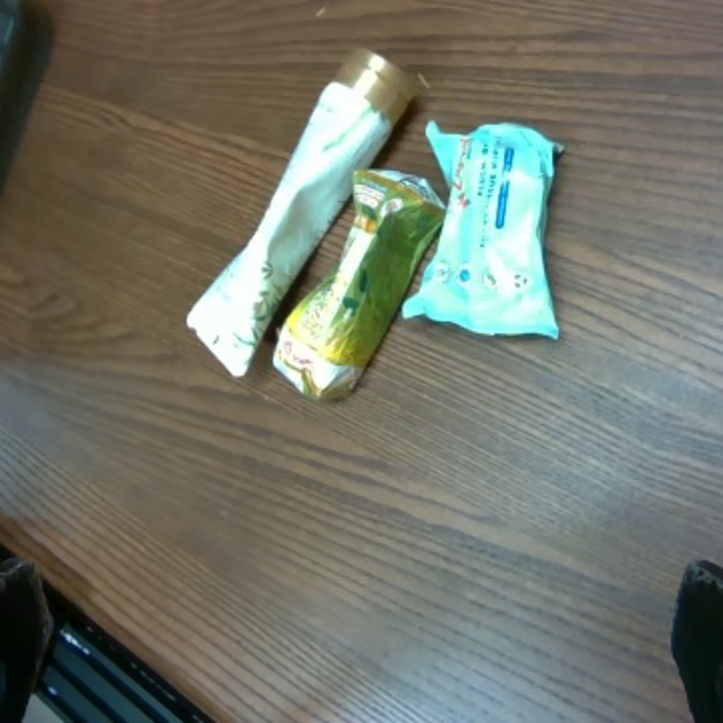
Q1. Quick check: fingertips to the teal wipes pack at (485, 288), along the approach axis, how far, in cm?
A1. about 27.1 centimeters

Q2. What's the camera's distance to the packet at (342, 318), in cm?
A2. about 37.0 centimeters

Q3. Is the teal wipes pack positioned to the left or right of the gripper in this frame?
A3. right

